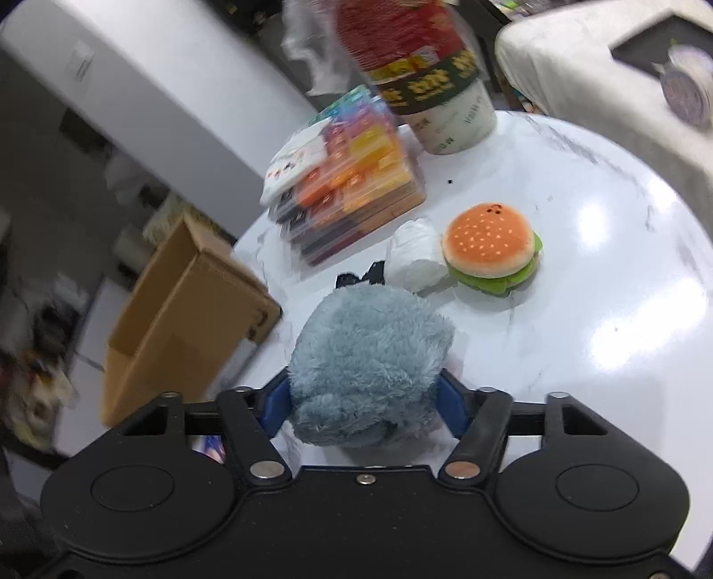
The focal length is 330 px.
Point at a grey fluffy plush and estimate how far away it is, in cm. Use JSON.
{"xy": [369, 352], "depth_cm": 12.2}
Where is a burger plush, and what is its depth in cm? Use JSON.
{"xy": [490, 254], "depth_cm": 16.8}
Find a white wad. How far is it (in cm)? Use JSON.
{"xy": [414, 258], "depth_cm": 19.0}
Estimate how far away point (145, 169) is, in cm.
95.1
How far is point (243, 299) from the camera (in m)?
0.260
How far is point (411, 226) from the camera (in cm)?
21.2
